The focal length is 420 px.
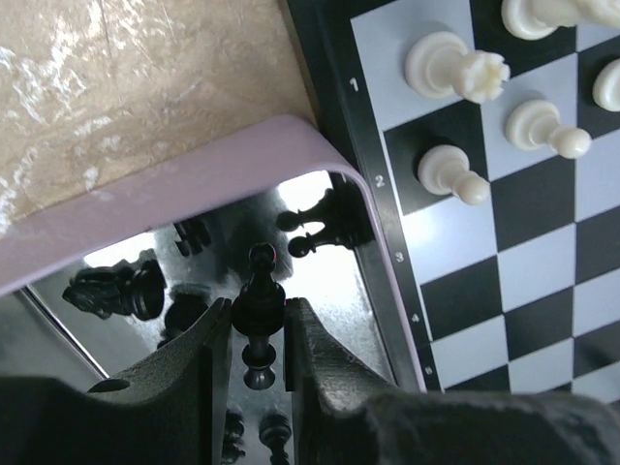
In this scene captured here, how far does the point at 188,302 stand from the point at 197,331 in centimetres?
5.2

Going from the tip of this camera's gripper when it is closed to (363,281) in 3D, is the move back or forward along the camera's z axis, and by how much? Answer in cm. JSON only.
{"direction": "forward", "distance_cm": 2.1}

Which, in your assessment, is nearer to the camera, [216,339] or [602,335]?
[216,339]

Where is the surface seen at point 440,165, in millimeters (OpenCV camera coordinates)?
(39, -20, 129)

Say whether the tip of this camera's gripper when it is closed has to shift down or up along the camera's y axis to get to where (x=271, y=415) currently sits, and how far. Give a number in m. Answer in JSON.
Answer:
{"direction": "down", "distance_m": 0.060}

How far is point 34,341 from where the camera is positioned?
13.3 cm

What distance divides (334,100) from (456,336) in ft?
0.373

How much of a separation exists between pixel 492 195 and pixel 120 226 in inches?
4.70

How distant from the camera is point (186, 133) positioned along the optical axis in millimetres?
130

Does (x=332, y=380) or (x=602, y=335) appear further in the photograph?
(x=602, y=335)

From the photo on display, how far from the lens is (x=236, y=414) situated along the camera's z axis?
0.631ft

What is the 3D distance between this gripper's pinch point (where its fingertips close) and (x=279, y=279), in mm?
15

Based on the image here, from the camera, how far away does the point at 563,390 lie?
0.214 meters

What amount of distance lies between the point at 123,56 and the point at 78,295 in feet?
0.261

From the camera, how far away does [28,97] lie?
11.5cm

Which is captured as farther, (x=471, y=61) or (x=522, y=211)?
(x=522, y=211)

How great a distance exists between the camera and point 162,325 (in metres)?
0.156

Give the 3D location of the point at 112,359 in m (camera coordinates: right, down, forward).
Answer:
(-0.079, 0.051, 0.161)

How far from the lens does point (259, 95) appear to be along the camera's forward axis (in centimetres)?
12.9

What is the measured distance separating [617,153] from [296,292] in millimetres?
124

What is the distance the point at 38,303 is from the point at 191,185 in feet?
0.279

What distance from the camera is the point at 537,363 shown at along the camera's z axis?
198 mm

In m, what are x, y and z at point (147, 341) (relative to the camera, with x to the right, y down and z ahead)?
(-0.064, 0.043, 0.161)

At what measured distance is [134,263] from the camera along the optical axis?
0.465 ft

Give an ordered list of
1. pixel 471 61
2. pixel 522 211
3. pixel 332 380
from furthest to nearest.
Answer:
pixel 522 211
pixel 471 61
pixel 332 380

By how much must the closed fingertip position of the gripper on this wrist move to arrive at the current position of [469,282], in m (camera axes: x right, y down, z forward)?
(0.077, -0.007, 0.017)

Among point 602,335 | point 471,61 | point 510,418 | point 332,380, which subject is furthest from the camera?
point 602,335
